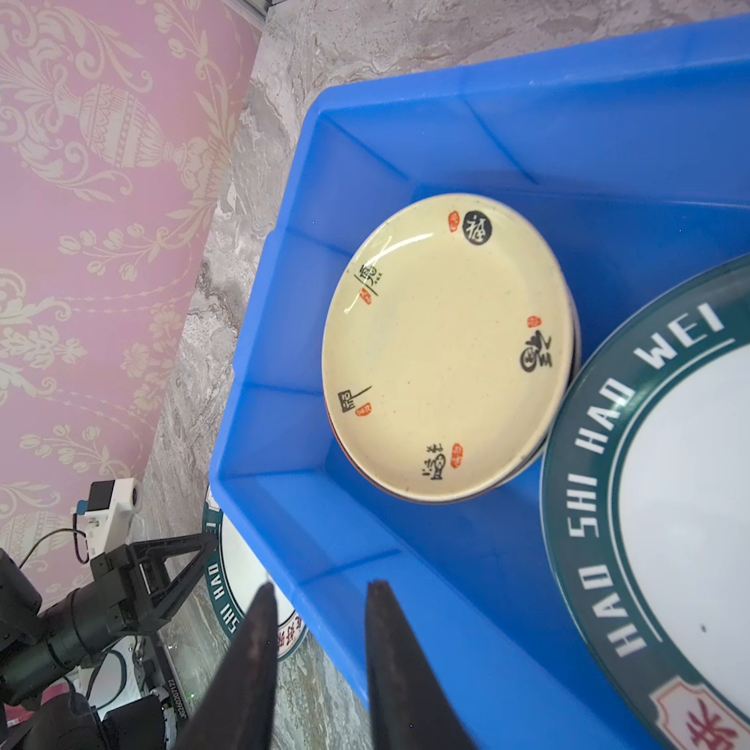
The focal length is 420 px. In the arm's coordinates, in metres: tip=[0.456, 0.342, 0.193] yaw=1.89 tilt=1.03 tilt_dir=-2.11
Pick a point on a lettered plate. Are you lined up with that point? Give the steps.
Lettered plate: at (730, 488)
Going straight down, the gripper lands at: (544, 540)
Offset right in the image ≈ 0.063 m
Offset up in the image ≈ 0.021 m
Image right, in the arm's axes = (cos(yaw), sin(yaw)) = (cos(1.89), sin(1.89)) = (-0.314, 0.949)
Image up, in the arm's axes = (-sin(yaw), cos(yaw)) = (-0.949, -0.314)
Move = offset right × image right + offset up × image up = 0.063 × (-0.314, 0.949) + 0.021 × (-0.949, -0.314) = (-0.040, 0.053) m
Target = tip + move = (0.456, 0.342) + (-0.040, 0.053) = (0.416, 0.395) m
Length of the move = √((-0.040)² + 0.053²) = 0.066 m
Lined up (within 0.02 m)? 0.066 ≥ 0.02, so no
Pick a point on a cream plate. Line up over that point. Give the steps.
Cream plate: at (447, 355)
Going straight down, the gripper lands at: (544, 540)
Offset right in the image ≈ -0.041 m
Offset up in the image ≈ 0.087 m
Image right, in the arm's axes = (cos(yaw), sin(yaw)) = (cos(1.89), sin(1.89)) = (-0.314, 0.949)
Image up, in the arm's axes = (-sin(yaw), cos(yaw)) = (-0.949, -0.314)
Move = offset right × image right + offset up × image up = -0.041 × (-0.314, 0.949) + 0.087 × (-0.949, -0.314) = (-0.070, -0.066) m
Target = tip + move = (0.456, 0.342) + (-0.070, -0.066) = (0.386, 0.276) m
Length of the move = √((-0.070)² + (-0.066)²) = 0.096 m
Lined up already (within 0.02 m)? 0.096 ≥ 0.02, so no
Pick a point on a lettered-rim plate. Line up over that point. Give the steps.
Lettered-rim plate: at (743, 303)
Going straight down, the gripper lands at: (544, 540)
Offset right in the image ≈ 0.078 m
Offset up in the image ≈ 0.082 m
Image right, in the arm's axes = (cos(yaw), sin(yaw)) = (cos(1.89), sin(1.89)) = (-0.314, 0.949)
Image up, in the arm's axes = (-sin(yaw), cos(yaw)) = (-0.949, -0.314)
Move = offset right × image right + offset up × image up = 0.078 × (-0.314, 0.949) + 0.082 × (-0.949, -0.314) = (-0.102, 0.048) m
Target = tip + move = (0.456, 0.342) + (-0.102, 0.048) = (0.354, 0.390) m
Length of the move = √((-0.102)² + 0.048²) = 0.113 m
Lined up already (within 0.02 m)? 0.113 ≥ 0.02, so no
